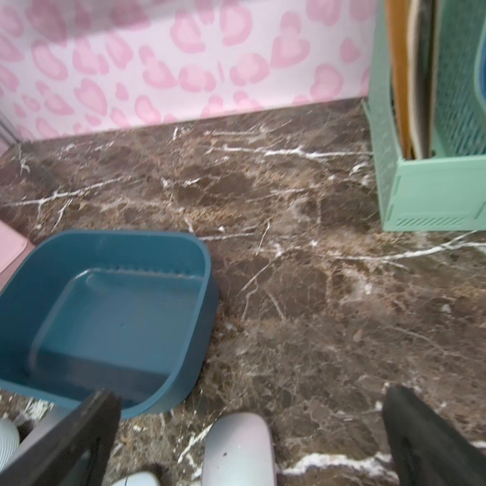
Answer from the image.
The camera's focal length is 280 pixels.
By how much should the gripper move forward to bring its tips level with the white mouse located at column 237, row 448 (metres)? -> 0.064 metres or so.
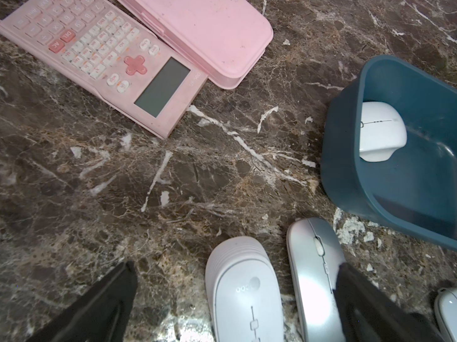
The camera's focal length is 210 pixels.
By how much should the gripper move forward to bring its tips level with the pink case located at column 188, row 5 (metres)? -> 0.187 metres or so.
